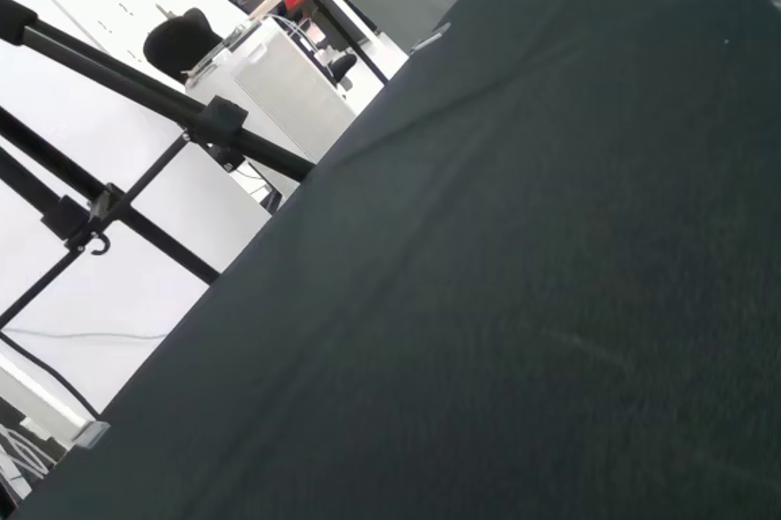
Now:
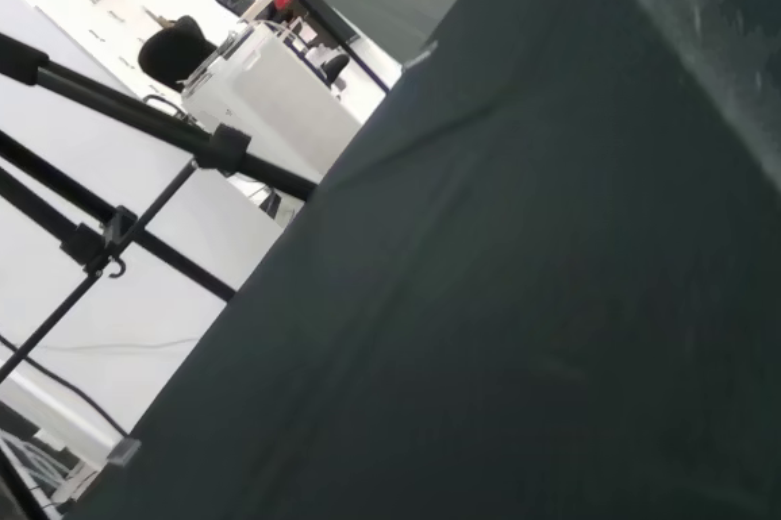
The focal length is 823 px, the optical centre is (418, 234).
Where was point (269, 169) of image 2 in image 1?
[265, 147]
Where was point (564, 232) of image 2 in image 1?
[585, 203]
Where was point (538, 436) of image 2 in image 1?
[552, 426]
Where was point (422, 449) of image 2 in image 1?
[413, 438]
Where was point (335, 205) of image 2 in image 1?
[333, 184]
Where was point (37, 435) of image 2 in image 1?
[22, 423]
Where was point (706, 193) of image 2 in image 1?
[757, 156]
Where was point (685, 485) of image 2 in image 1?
[739, 488]
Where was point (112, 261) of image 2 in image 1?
[96, 237]
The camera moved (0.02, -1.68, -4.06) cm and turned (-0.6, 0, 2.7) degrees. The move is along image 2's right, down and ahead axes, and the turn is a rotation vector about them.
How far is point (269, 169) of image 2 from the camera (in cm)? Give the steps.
Match in image 1: (265, 147)
Lens distortion: small
Corrected for the turn = (265, 147) rotated by (0.6, 0, -2.7) degrees = (261, 146)
Shift in y = 146 - 169 = -23 px
Pixels from centre = 146 - 234 = -88 px
Depth = (focal length * move down - pixels from centre * move ahead) / shift = (823 * (-1.68) - (-88) * (-4.06)) / (-23) = (-1382.64 - 357.28) / (-23) = -1739.92 / (-23) = 75.6 cm
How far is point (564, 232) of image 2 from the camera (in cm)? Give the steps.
Match in image 1: (585, 203)
Lens distortion: small
Corrected for the turn = (585, 203) rotated by (0.6, 0, -2.7) degrees = (583, 187)
Shift in y = 187 - 232 = -45 px
Pixels from centre = 187 - 234 = -47 px
Depth = (focal length * move down - pixels from centre * move ahead) / shift = (823 * (-1.68) - (-47) * (-4.06)) / (-45) = (-1382.64 - 190.82) / (-45) = -1573.46 / (-45) = 35.0 cm
